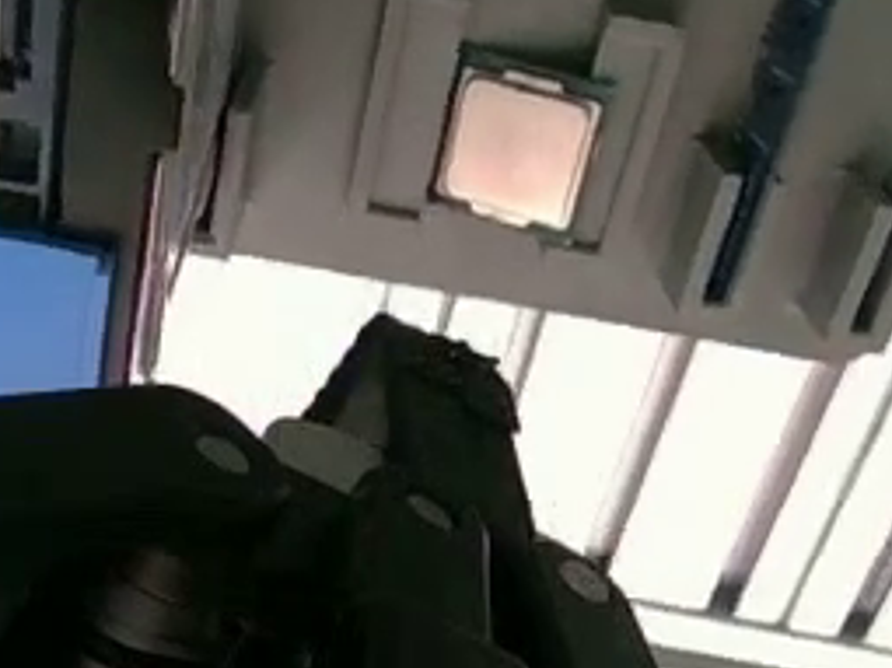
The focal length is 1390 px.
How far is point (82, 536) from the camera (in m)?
0.101
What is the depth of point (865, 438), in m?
0.370
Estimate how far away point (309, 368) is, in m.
0.364
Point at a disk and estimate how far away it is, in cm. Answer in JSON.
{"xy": [36, 299], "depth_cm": 18.1}
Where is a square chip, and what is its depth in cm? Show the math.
Pixel: (515, 145)
Edge pixels: (498, 222), (534, 79)
Size in the image = sqrt((534 - 498)^2 + (222 - 79)^2) = 147 px
Real size: about 3.3 cm
Depth = focal length * real size / size in the image = 1390 * 3.3 / 147 = 31.2 cm
